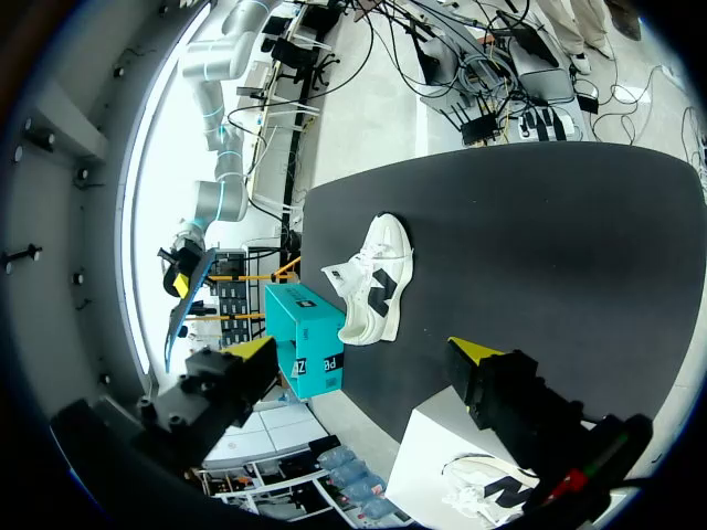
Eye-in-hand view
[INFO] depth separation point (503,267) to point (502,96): 42.4 centimeters.
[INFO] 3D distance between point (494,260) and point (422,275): 15.5 centimeters.
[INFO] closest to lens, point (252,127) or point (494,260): Point (494,260).
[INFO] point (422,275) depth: 44.6 centimeters.
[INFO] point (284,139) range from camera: 316.0 centimeters.
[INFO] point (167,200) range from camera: 226.8 centimeters.
